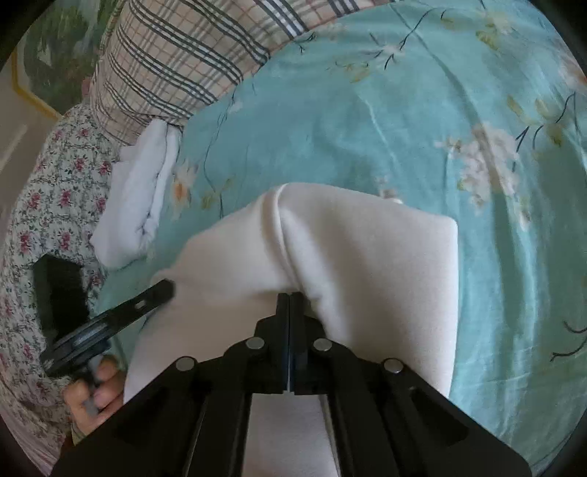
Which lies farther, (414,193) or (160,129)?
(160,129)

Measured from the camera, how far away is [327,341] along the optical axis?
80 mm

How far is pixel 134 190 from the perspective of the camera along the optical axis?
15.23 inches

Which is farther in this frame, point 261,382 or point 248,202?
point 248,202

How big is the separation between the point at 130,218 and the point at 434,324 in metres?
0.496

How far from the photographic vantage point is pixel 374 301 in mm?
91

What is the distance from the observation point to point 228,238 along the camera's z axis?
13.9 centimetres

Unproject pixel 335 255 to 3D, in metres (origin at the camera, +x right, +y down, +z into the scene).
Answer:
(0.021, 0.006, 0.107)

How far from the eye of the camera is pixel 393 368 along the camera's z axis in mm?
63

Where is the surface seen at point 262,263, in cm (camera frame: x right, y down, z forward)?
(-1.6, 1.2, 12.8)

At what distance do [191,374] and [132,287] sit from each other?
44.2cm

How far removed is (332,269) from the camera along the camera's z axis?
10.7 cm

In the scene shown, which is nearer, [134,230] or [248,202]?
[248,202]

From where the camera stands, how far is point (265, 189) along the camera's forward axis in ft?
0.704

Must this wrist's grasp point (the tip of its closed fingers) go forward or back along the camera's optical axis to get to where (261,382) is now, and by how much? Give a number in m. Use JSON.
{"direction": "back", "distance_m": 0.064}

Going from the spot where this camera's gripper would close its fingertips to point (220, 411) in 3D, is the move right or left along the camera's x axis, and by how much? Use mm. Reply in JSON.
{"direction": "left", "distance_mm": 20}

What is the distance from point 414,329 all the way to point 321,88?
235 millimetres

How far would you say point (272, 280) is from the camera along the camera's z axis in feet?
0.414

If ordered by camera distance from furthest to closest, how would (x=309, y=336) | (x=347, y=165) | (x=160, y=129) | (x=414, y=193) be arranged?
(x=160, y=129) → (x=347, y=165) → (x=414, y=193) → (x=309, y=336)

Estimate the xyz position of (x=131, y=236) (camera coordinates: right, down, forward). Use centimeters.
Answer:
(-32.0, -1.1, 37.1)

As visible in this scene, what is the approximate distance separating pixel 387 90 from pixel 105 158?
0.770m

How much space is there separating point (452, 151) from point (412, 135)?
33 mm

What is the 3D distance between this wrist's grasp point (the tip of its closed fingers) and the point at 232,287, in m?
0.041

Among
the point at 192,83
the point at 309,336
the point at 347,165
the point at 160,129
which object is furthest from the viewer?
the point at 160,129

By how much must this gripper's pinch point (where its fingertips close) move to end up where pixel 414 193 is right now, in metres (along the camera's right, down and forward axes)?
(0.079, -0.068, 0.000)

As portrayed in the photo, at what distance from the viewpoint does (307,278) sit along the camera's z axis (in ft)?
0.370

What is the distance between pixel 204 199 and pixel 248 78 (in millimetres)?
224
